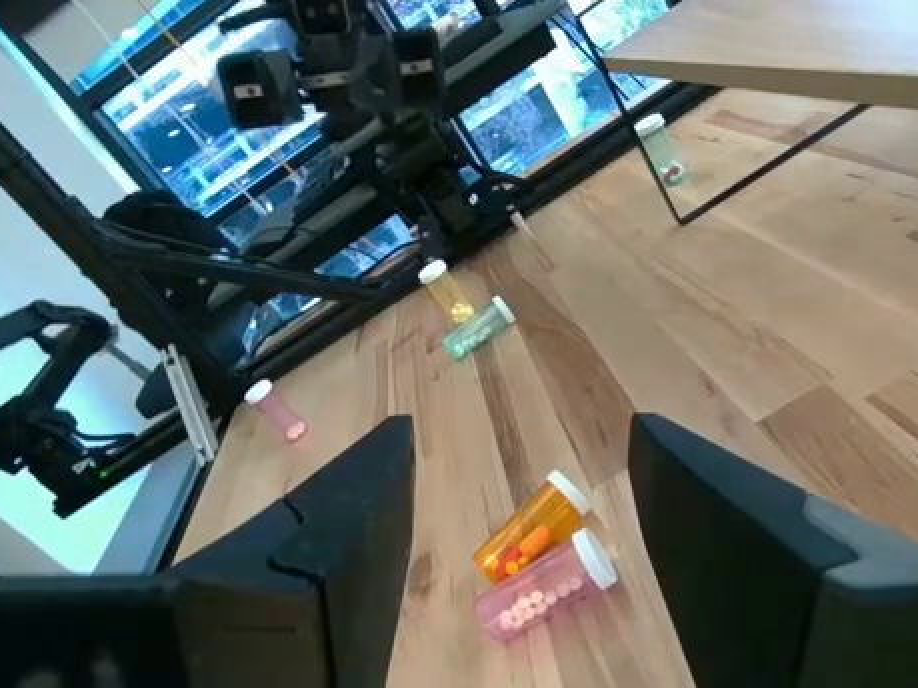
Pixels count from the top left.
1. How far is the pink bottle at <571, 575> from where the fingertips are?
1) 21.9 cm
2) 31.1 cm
1)
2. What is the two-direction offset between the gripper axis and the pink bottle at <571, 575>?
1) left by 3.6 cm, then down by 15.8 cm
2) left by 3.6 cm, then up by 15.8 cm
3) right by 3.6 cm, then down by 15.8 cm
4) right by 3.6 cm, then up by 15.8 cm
3)
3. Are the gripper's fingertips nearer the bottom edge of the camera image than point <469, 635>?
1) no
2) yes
1)
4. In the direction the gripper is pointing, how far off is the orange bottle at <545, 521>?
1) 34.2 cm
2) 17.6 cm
2)
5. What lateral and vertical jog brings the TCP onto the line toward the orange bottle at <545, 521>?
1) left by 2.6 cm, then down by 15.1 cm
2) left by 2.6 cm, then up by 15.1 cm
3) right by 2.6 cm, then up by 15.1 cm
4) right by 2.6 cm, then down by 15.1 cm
4)
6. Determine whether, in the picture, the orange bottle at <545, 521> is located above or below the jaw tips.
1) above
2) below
2)
